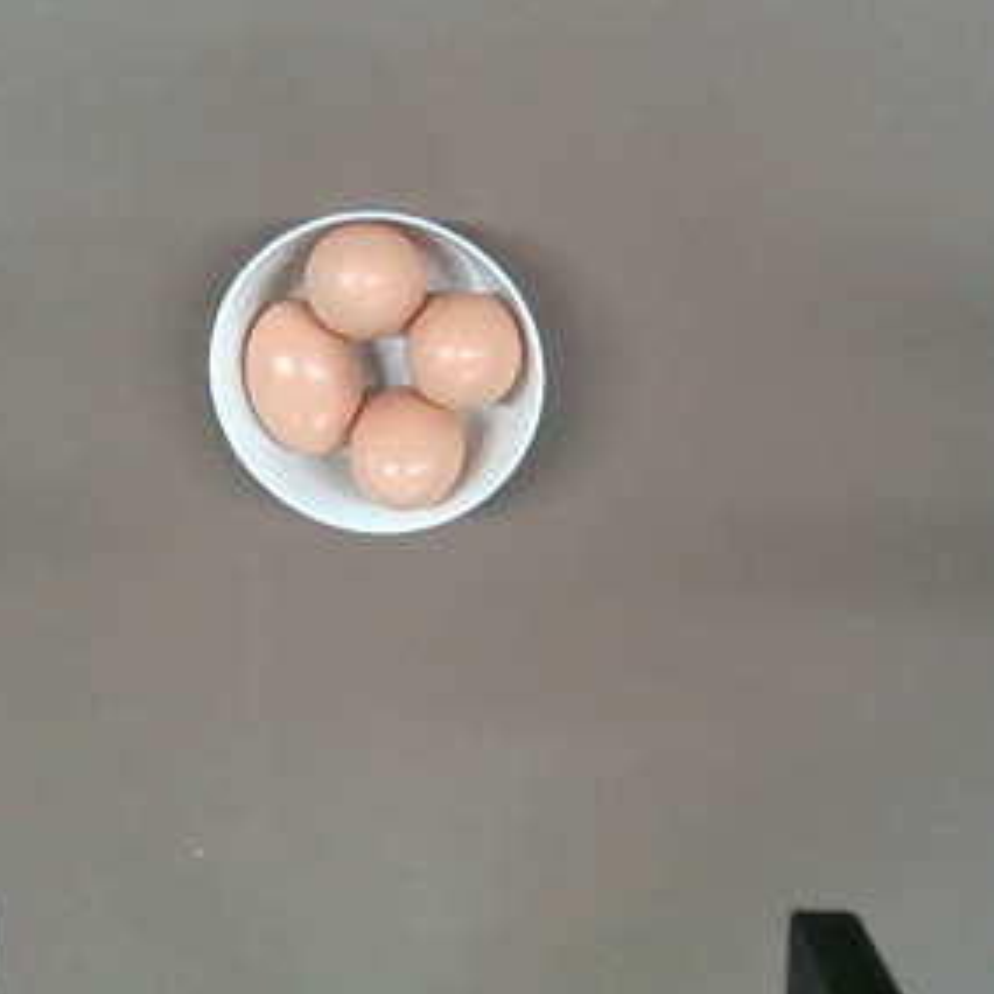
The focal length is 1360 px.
<question>How much jaw opening does the orange-brown egg located at 407,442 require? Answer in inches. Digits only.</question>
<answer>1.6</answer>
<question>Give me the range from the camera to the orange-brown egg located at 407,442. Answer in inches. Digits only.</question>
<answer>19.0</answer>
